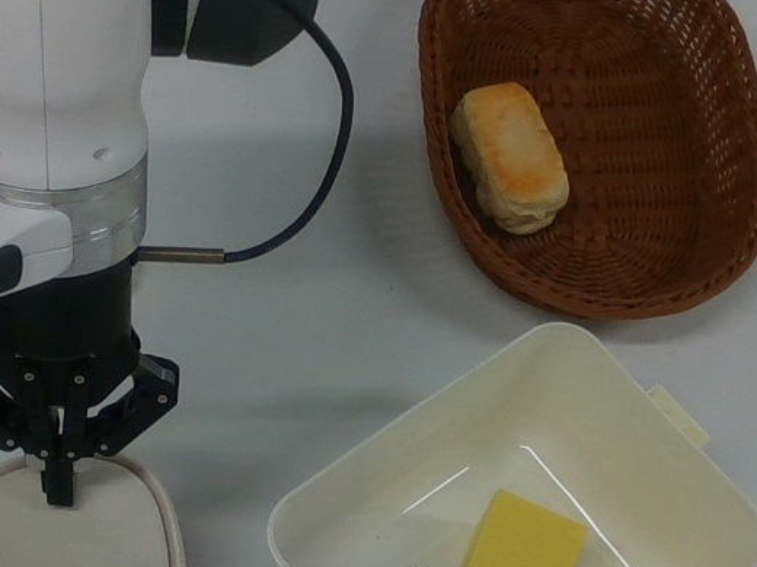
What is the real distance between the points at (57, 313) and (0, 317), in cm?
2.9
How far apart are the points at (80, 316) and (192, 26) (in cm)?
14.2
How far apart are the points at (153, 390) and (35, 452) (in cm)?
7.7
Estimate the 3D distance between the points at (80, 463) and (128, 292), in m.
0.121
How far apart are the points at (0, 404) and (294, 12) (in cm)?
25.8
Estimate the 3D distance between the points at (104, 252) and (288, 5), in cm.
14.1
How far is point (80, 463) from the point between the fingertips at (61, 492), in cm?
3.5
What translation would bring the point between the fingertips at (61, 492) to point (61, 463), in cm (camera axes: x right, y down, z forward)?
0.4, -1.8, -3.2
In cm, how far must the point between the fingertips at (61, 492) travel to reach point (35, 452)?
4.6
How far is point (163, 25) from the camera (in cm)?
59.2
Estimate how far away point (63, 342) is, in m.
0.610
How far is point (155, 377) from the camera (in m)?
0.666
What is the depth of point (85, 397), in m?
0.656
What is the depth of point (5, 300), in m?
0.599
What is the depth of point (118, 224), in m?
0.574
